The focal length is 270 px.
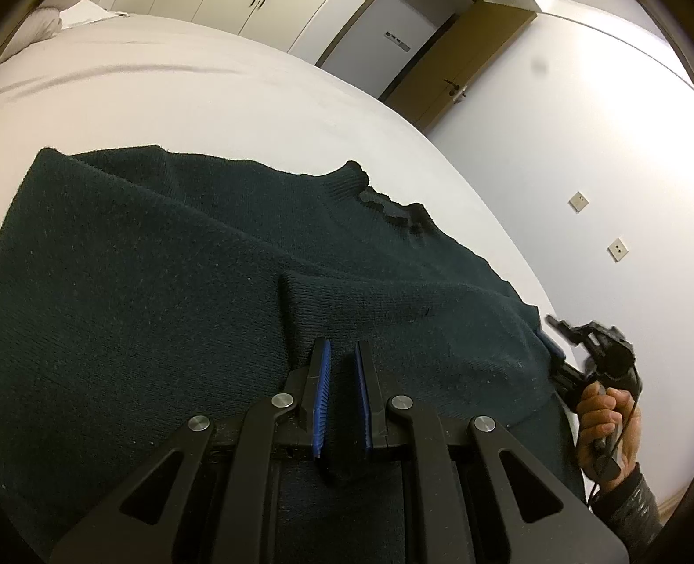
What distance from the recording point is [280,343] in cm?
11.3

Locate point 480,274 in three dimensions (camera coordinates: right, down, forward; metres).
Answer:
(0.159, -0.008, 0.295)

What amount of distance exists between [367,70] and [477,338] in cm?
327.7

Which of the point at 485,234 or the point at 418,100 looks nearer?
the point at 485,234

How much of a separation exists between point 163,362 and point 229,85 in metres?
0.345

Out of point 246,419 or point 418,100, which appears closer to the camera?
point 246,419

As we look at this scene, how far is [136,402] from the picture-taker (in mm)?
66

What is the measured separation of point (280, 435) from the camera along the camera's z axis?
6.7cm

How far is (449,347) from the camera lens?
0.542 ft

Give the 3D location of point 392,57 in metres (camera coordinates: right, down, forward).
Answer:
(0.561, -2.631, 2.354)

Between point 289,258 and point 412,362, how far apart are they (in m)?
0.087

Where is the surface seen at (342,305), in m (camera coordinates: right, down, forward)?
(-0.002, 0.012, 0.135)

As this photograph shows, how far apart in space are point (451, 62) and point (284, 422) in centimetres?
260.3

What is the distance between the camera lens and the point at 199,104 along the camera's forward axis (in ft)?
0.635

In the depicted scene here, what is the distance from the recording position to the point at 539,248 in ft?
3.898

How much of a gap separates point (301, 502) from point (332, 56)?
3069mm

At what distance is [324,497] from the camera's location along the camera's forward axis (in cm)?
8.5

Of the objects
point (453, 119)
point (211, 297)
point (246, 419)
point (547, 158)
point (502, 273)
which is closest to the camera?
point (246, 419)

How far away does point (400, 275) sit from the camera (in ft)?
0.621

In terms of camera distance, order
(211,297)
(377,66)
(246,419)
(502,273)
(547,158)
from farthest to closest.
1. (377,66)
2. (547,158)
3. (502,273)
4. (211,297)
5. (246,419)

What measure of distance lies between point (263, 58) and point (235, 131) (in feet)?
1.775

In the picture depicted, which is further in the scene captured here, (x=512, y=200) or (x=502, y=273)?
(x=512, y=200)

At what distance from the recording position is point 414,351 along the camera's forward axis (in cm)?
14.8
